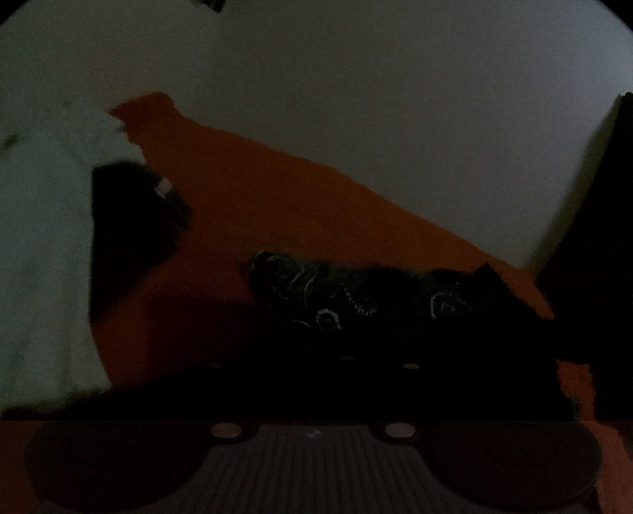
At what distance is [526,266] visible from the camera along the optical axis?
122.7 centimetres

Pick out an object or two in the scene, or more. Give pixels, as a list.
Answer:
- dark patterned garment (380,305)
